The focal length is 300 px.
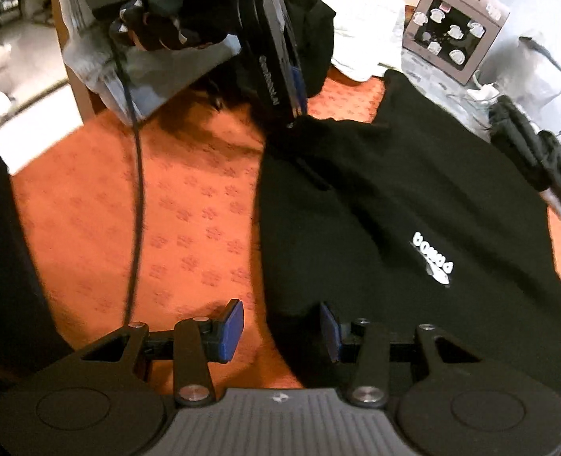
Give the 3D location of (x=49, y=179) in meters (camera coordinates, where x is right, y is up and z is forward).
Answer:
(-0.196, 0.043, 0.195)

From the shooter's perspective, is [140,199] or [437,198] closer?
[140,199]

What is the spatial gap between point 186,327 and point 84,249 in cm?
13.6

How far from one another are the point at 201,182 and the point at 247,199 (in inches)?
1.58

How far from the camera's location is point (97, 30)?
0.189 m

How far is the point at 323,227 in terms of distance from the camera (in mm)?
231

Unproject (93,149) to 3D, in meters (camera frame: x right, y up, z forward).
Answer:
(-0.169, 0.072, 0.224)

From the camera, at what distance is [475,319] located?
220 millimetres

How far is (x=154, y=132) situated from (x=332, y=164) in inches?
6.69

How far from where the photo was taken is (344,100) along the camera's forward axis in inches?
15.53

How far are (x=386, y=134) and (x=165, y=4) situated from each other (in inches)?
11.40

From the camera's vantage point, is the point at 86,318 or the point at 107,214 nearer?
the point at 86,318

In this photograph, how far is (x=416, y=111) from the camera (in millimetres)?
419

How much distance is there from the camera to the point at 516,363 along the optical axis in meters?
0.202

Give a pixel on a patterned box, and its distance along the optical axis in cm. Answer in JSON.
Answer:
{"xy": [455, 40], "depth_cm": 70.9}

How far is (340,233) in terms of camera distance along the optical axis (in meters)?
0.233

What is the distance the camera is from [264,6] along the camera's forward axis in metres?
0.147

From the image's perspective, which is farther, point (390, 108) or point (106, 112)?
point (390, 108)

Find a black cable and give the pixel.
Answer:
[139, 206]
